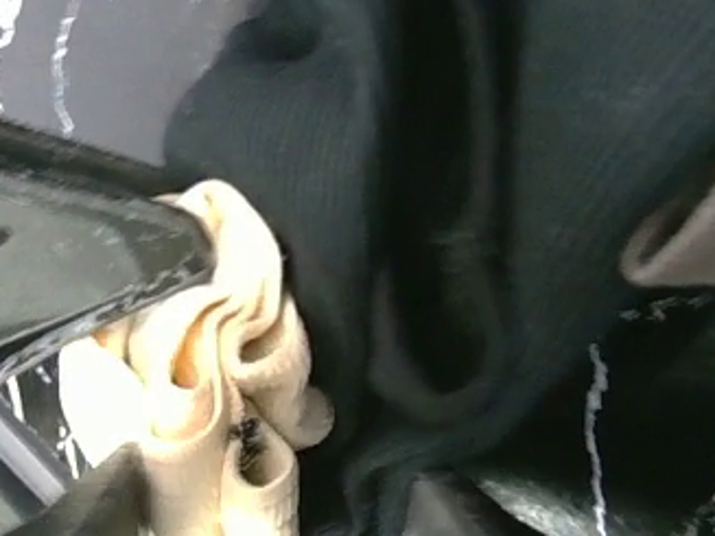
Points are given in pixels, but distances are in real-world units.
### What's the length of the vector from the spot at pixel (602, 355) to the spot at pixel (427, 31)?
5.3 cm

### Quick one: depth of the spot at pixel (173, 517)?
13.1 cm

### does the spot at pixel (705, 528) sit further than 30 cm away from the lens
No

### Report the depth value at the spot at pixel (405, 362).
13.1 cm

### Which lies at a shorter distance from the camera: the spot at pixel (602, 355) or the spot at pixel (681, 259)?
The spot at pixel (681, 259)

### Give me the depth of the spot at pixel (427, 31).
12.1 cm

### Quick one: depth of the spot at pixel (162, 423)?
13.1 cm

